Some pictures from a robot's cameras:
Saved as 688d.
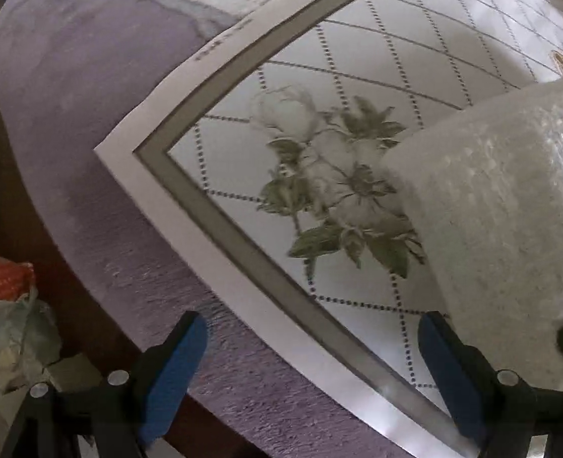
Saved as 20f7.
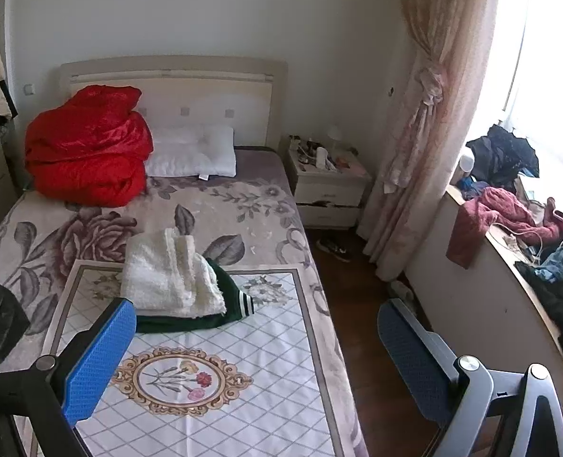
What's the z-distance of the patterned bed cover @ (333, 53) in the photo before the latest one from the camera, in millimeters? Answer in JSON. {"value_mm": 229}
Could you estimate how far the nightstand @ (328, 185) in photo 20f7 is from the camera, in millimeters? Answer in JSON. {"value_mm": 2184}
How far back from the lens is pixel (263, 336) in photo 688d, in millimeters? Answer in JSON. {"value_mm": 208}
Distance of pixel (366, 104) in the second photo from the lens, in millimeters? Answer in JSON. {"value_mm": 2292}
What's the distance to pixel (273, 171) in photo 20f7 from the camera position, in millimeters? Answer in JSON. {"value_mm": 1999}
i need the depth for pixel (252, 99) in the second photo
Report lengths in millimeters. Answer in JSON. {"value_mm": 1986}
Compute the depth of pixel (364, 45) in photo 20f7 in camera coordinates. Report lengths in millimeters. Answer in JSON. {"value_mm": 1958}
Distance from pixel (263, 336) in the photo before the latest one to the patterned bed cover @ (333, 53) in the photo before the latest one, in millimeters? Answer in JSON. {"value_mm": 226}
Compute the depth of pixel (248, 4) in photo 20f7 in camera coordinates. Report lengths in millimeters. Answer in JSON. {"value_mm": 1613}
